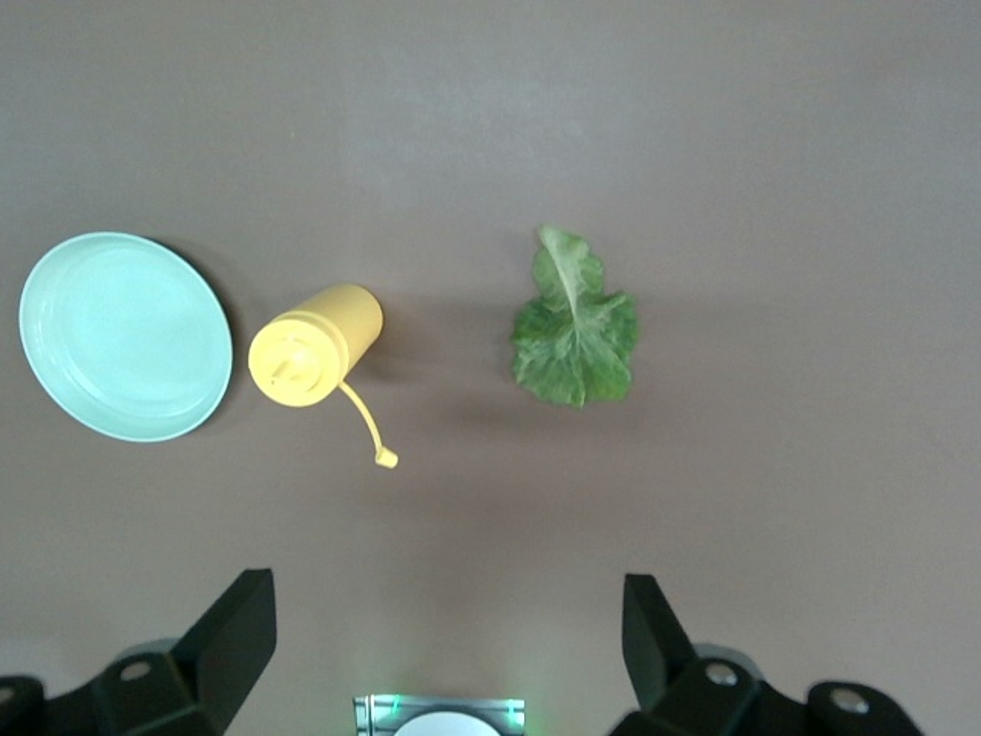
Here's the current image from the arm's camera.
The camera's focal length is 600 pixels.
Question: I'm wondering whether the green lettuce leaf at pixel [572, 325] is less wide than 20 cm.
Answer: Yes.

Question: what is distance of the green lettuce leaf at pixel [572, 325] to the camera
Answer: Roughly 53.2 cm from the viewpoint.

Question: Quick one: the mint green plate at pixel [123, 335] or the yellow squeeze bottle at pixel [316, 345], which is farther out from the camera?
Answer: The mint green plate, it's more distant.

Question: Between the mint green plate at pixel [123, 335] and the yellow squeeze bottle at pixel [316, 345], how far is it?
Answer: Roughly 29.2 cm.

